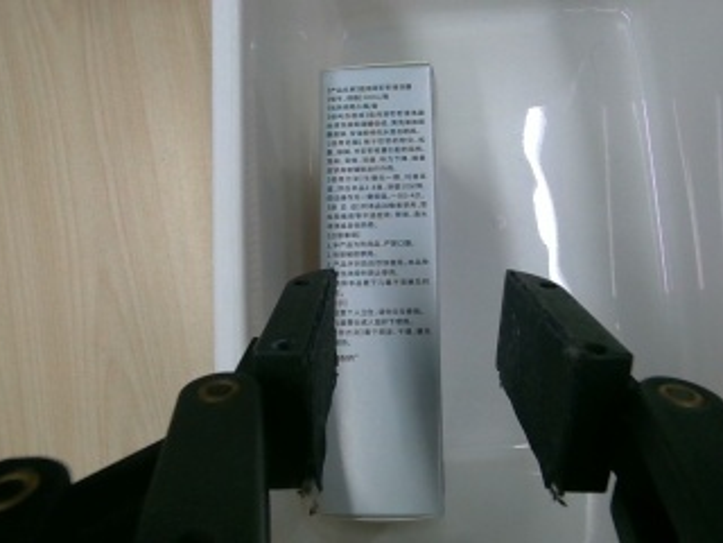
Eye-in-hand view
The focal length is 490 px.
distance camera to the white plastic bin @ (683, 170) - 234 mm
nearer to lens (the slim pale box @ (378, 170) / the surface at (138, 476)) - the surface at (138, 476)
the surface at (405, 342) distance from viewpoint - 147 mm
